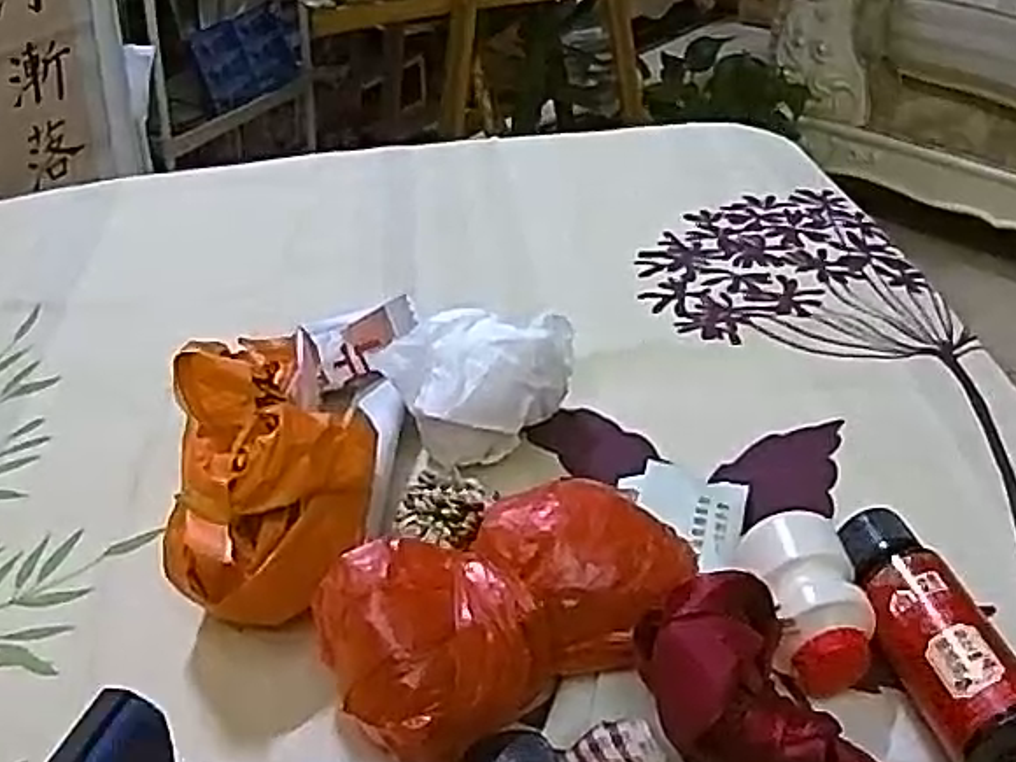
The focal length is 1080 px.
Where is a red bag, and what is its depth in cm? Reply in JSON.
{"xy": [592, 557], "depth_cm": 22.2}
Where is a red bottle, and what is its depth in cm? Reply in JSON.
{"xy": [962, 677], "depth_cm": 20.9}
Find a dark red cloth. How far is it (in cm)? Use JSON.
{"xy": [740, 724], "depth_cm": 19.7}
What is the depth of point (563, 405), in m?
0.32
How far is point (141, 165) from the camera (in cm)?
110.7
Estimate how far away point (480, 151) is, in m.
0.47
